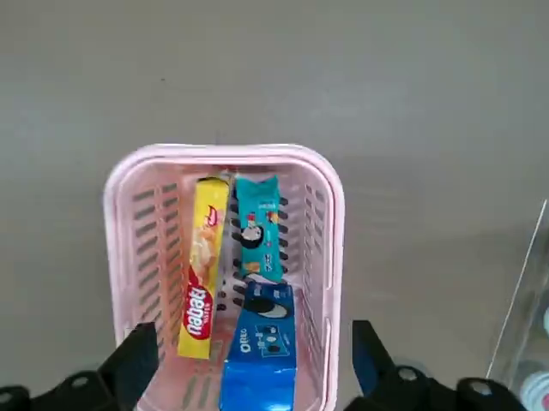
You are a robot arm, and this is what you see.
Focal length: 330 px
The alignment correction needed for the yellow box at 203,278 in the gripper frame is 66 millimetres left and 41 millimetres down.
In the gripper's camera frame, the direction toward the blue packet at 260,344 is down.
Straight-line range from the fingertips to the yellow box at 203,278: 199 millimetres.
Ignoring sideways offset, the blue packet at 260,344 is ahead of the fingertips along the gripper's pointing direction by 137 millimetres.
